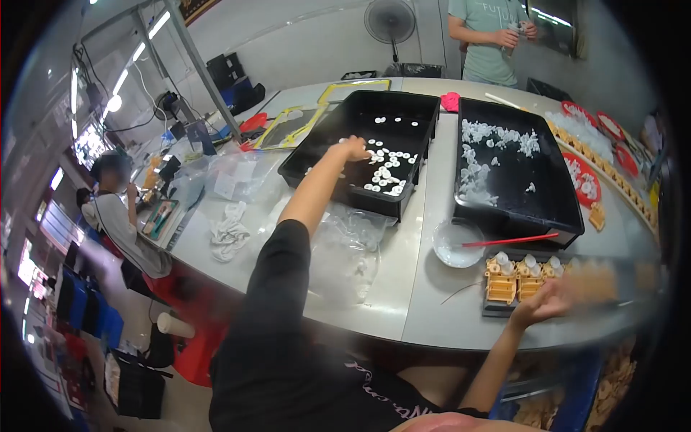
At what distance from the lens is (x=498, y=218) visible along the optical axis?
34.1cm

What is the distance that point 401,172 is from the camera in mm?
588

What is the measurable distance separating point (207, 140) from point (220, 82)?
5.889ft

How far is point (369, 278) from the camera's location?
0.44 metres

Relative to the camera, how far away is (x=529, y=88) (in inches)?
38.76

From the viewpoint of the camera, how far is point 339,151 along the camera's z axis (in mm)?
463

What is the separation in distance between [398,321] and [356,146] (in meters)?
0.40

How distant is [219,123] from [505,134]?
1.30 m

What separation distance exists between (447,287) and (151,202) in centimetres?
131.5

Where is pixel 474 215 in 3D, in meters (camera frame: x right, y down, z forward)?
(0.267, 0.005, 0.375)

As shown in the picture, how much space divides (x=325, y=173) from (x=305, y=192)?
0.06 m

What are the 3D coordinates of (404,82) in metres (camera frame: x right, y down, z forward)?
(0.345, -0.672, 0.958)

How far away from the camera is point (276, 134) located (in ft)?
2.95

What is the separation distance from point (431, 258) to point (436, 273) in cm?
3.6

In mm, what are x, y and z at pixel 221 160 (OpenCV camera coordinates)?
(-435, -196, 736)

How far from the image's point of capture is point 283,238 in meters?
0.30

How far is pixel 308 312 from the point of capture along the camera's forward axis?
407 mm

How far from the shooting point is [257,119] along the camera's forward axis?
102.3 cm
